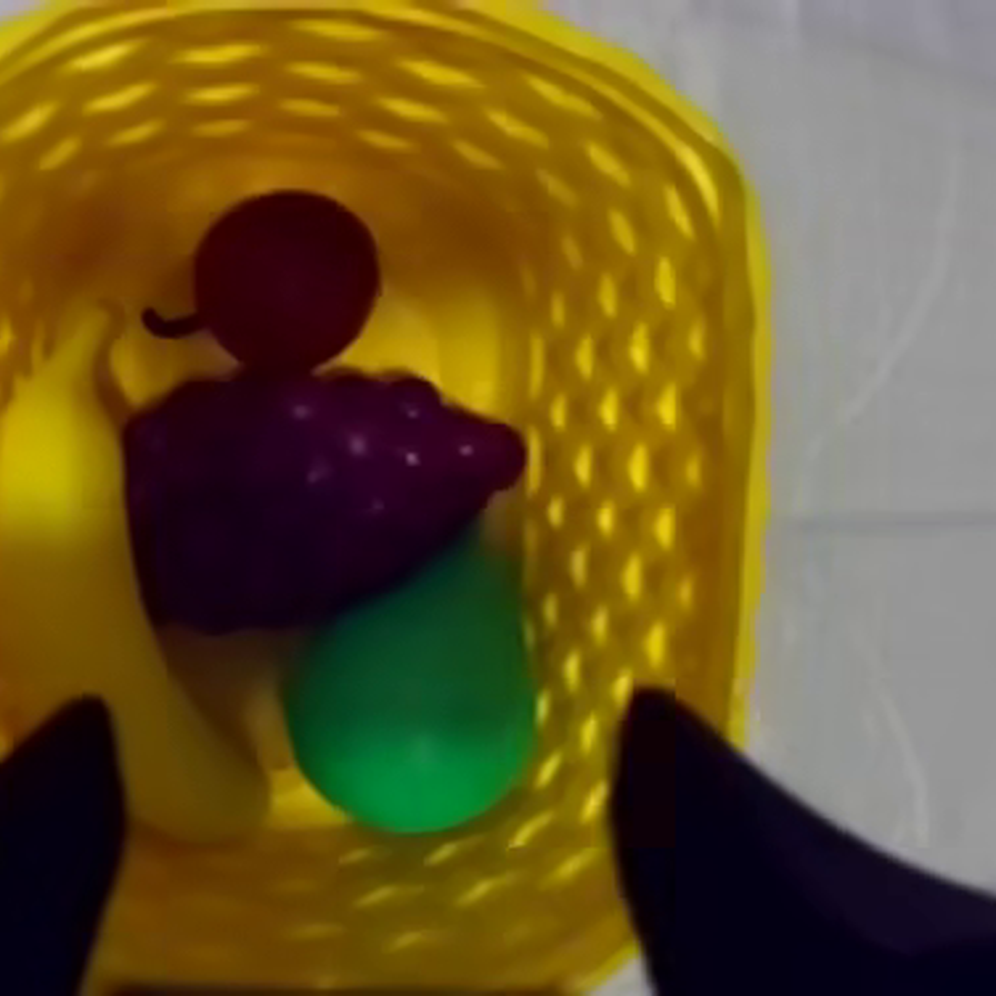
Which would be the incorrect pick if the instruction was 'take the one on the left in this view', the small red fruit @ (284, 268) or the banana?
the small red fruit

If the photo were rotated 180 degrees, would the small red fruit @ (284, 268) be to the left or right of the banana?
left

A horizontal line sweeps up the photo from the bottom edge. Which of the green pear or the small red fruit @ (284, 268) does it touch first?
the green pear

